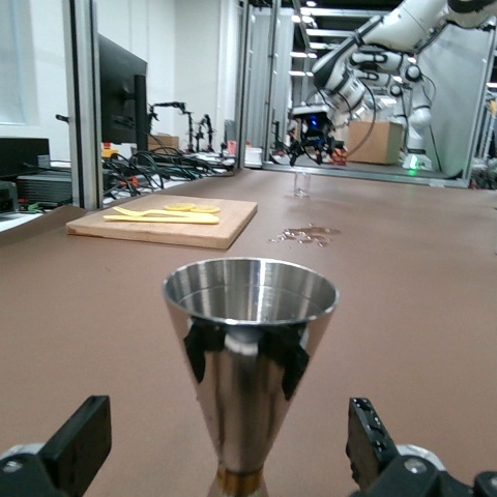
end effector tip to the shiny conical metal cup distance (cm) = 6.3
